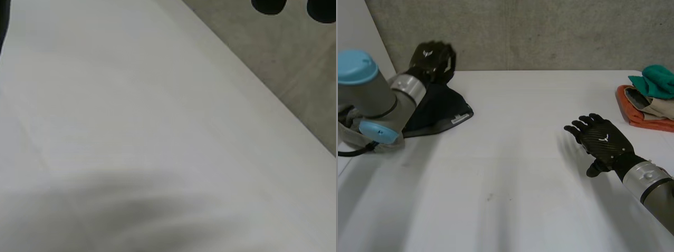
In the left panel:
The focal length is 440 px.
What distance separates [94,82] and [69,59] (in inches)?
0.96

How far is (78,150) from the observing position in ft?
0.812

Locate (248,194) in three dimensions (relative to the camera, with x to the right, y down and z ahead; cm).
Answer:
(6.3, 5.4, 33.9)

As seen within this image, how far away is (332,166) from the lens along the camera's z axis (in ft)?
1.958

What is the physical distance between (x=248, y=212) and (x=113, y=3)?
310 millimetres

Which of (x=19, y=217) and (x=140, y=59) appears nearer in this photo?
(x=19, y=217)

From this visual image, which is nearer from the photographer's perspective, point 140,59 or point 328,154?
point 140,59

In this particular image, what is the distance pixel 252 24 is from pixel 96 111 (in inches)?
21.18

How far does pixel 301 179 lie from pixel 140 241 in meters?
0.282

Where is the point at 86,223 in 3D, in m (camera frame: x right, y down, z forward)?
(-0.038, 0.046, 0.205)

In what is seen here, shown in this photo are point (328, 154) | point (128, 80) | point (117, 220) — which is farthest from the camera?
point (328, 154)

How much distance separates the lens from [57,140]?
24.3 cm

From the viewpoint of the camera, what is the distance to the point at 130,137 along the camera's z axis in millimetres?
295

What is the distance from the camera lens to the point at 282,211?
0.355m

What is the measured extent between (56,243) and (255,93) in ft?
1.591

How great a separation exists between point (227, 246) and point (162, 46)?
300 mm

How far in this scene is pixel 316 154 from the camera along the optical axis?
589 millimetres

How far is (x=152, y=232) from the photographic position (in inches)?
9.02

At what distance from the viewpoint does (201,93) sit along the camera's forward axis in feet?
1.526

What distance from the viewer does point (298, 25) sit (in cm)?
71.7

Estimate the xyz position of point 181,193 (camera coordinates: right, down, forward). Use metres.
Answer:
(0.009, 0.043, 0.278)

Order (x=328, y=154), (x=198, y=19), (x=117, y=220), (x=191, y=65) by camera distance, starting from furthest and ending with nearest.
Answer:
(x=198, y=19) > (x=328, y=154) > (x=191, y=65) > (x=117, y=220)
